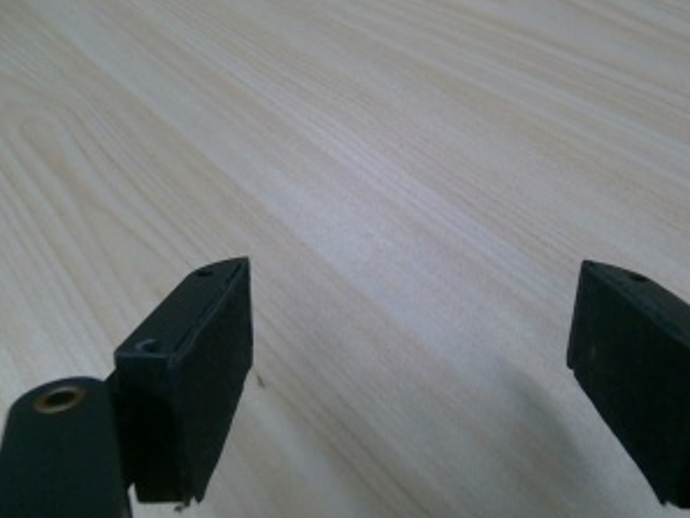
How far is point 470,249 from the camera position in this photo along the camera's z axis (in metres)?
0.14

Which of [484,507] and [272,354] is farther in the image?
[272,354]

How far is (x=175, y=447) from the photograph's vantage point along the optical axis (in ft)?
0.22

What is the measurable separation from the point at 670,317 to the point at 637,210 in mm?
78

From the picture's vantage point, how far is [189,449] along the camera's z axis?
6.8 centimetres

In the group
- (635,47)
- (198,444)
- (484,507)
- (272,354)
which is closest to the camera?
(198,444)

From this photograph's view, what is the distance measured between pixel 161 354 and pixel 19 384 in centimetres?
9.6

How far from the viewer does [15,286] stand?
0.496 ft

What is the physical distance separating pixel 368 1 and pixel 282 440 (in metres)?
0.17

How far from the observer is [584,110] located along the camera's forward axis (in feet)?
0.52

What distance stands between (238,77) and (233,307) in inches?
5.16

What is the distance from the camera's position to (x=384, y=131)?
0.541 feet

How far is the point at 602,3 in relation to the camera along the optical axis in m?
0.19

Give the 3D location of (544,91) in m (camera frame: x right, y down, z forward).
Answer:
(0.067, -0.056, 0.165)

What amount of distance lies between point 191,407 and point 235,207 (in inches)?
3.78

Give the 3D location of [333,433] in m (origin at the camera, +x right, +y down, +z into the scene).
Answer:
(-0.003, 0.040, 0.117)

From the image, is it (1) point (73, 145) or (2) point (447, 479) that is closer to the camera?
(2) point (447, 479)

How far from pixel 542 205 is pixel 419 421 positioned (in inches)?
2.77

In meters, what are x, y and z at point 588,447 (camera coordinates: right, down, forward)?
(0.053, 0.041, 0.107)

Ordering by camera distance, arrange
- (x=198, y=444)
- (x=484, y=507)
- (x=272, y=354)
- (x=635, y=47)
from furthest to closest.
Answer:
1. (x=635, y=47)
2. (x=272, y=354)
3. (x=484, y=507)
4. (x=198, y=444)

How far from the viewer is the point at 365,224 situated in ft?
0.48

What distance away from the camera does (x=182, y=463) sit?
0.07 metres

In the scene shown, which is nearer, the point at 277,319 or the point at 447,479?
the point at 447,479
